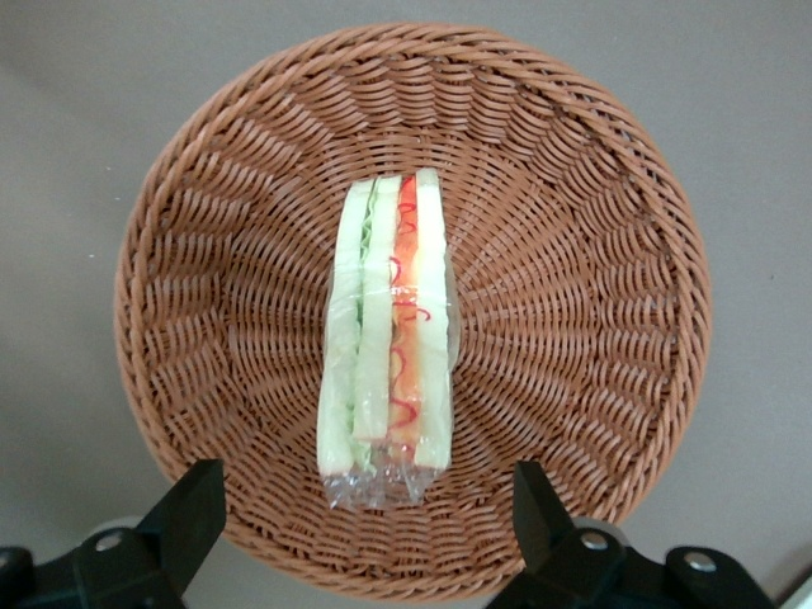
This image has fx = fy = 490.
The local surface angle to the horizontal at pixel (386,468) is 5°.
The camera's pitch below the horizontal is 80°.
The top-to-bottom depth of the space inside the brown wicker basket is 1.7 inches.
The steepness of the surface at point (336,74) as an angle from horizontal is 63°.
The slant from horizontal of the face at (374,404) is 45°.
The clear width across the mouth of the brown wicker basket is 10.7 inches.
